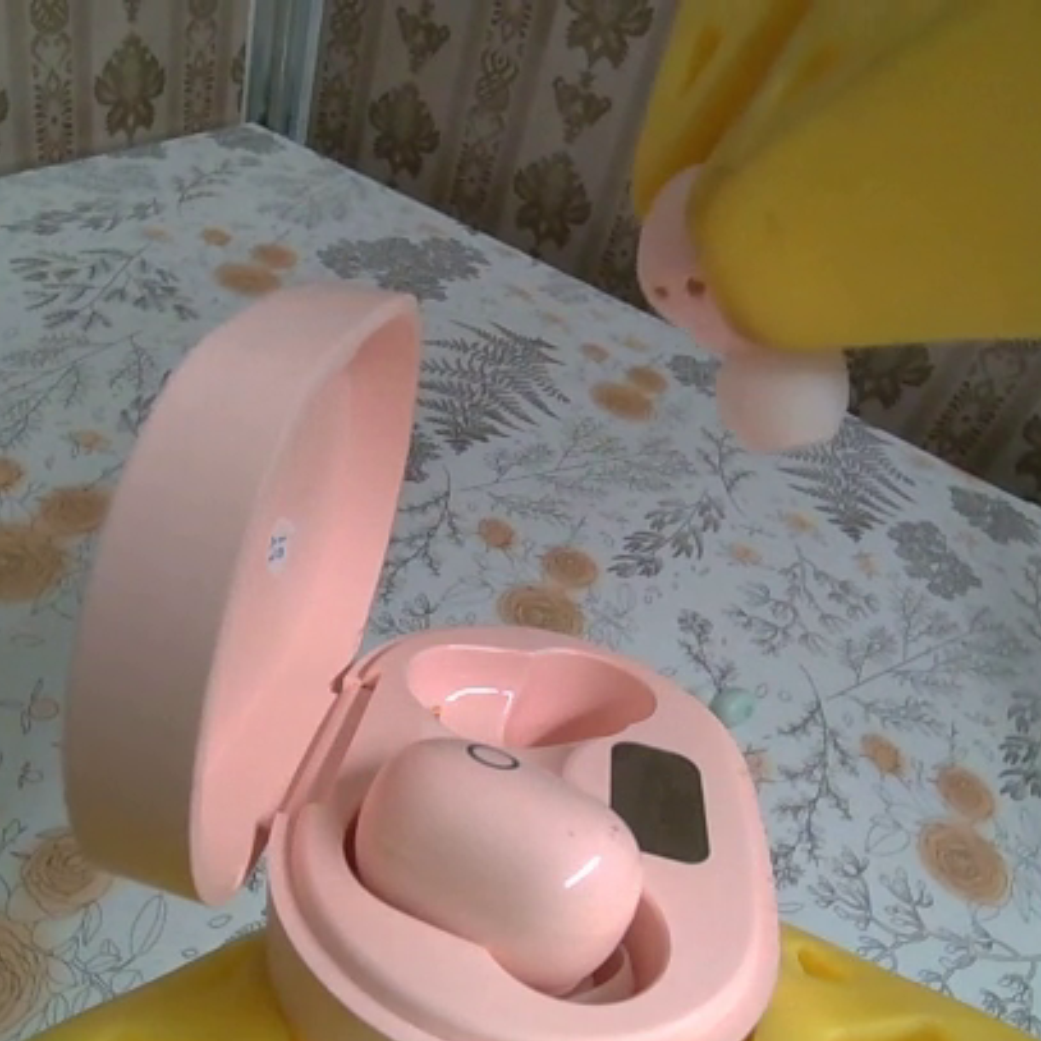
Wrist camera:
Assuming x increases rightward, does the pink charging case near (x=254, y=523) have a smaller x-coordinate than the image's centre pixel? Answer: yes
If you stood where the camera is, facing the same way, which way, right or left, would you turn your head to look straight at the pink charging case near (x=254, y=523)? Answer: left
